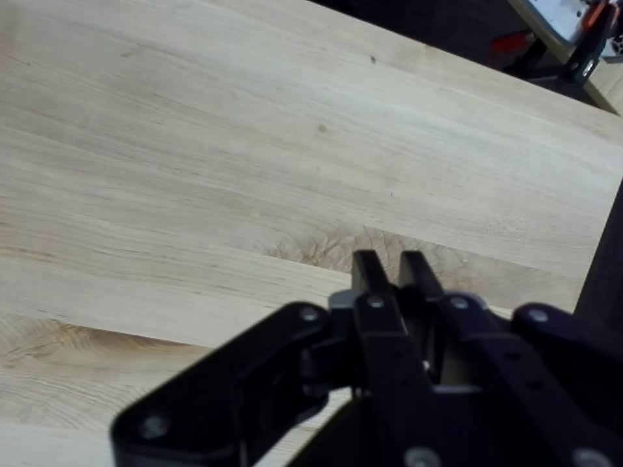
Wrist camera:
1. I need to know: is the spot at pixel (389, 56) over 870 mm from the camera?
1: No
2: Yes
1
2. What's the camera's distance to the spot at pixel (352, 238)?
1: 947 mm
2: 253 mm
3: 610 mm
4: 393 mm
4
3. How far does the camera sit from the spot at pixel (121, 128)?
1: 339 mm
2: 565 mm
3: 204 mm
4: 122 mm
1
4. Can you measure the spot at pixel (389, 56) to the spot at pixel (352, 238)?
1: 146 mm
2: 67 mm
1
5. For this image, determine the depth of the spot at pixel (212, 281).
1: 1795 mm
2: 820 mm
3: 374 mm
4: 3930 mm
3
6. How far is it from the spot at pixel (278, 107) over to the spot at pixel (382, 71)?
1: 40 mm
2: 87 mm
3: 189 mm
2
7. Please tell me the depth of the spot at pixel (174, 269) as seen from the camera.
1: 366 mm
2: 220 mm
1
